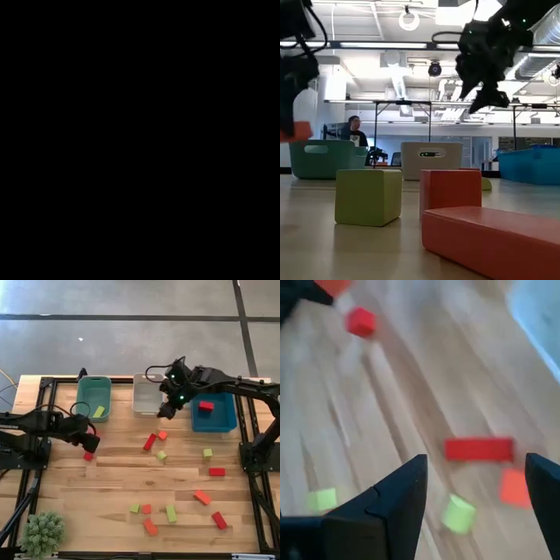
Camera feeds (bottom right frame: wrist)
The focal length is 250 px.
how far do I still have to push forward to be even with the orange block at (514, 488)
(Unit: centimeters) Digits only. 10
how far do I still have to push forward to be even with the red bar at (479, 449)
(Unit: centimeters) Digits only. 15
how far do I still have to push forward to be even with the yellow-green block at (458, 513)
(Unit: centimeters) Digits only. 12
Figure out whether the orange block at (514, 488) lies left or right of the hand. right
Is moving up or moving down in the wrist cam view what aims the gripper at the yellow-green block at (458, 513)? down
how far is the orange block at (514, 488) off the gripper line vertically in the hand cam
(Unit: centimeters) down by 8
